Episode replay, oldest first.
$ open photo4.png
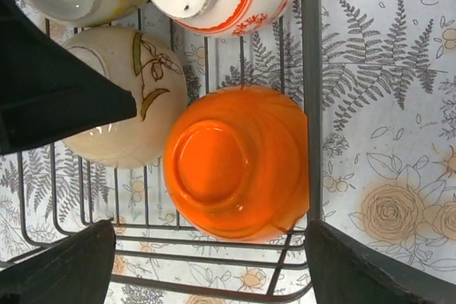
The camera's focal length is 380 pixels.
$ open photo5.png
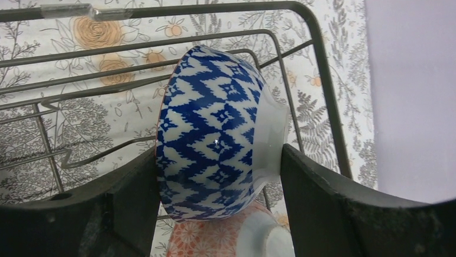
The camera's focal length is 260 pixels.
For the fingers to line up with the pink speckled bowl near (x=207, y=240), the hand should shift 1.0 cm left.
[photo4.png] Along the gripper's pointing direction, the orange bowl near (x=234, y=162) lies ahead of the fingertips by 7.5 cm.
